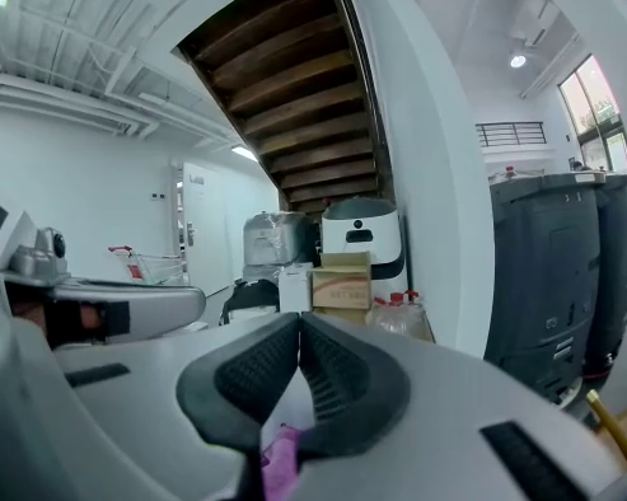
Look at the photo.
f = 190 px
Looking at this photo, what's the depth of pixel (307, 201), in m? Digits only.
2.51
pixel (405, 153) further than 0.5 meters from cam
yep
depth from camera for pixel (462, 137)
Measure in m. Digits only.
0.36
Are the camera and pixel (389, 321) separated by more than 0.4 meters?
yep
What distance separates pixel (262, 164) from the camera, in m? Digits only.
1.96
